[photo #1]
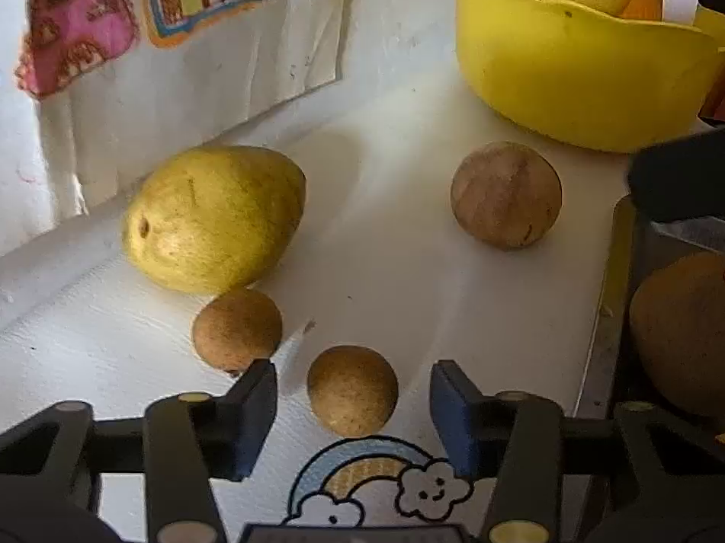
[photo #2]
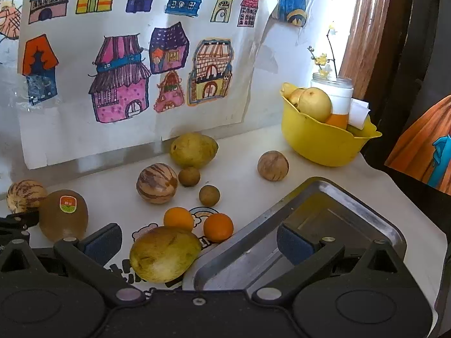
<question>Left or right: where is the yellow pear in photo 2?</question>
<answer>Right</answer>
